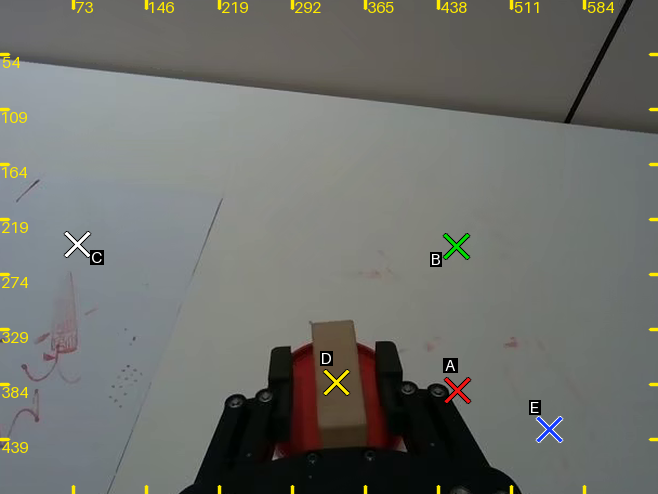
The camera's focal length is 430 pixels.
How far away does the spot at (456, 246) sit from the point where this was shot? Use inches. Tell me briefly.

10.7 inches or so.

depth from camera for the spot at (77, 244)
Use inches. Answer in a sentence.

The spot at (77, 244) sits about 10.5 inches away.

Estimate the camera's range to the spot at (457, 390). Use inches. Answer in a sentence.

It's roughly 8.4 inches from the lens.

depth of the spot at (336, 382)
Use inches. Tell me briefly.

About 5.9 inches from the camera.

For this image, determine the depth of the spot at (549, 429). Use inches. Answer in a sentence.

I'd estimate 8.0 inches.

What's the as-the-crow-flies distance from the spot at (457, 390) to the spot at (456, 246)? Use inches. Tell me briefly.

Best guess: 3.7 inches.

